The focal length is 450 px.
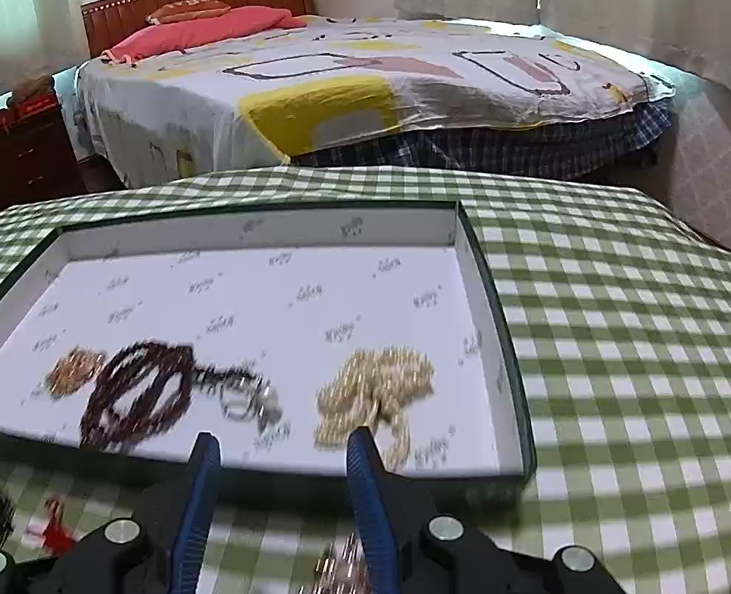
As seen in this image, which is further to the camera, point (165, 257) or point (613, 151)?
point (613, 151)

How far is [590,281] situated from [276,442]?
0.793ft

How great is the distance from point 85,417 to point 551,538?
0.766ft

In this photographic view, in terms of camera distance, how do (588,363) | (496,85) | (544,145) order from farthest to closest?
(544,145) > (496,85) > (588,363)

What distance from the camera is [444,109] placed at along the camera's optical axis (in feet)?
2.093

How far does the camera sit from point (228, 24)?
1.778 m

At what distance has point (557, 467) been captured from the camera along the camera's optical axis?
18.4 cm

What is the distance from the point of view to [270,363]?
0.771ft

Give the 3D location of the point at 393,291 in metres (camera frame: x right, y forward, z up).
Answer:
(0.017, 0.285, 0.003)

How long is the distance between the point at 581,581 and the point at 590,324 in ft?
0.751

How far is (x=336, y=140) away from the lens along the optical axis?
554mm

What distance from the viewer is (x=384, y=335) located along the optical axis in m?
0.252

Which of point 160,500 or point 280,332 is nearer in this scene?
point 160,500

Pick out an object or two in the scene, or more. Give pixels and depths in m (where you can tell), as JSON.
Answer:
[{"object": "shallow white-lined tray", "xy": [506, 358], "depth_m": 0.199}, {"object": "silver ring", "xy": [241, 403]}, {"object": "pearl strand", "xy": [373, 392]}]

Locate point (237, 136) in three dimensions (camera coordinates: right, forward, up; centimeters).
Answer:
(-14.1, 48.5, 18.9)

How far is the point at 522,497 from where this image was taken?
0.173 meters

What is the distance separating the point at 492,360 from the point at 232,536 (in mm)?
146

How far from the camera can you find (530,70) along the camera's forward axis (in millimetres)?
896
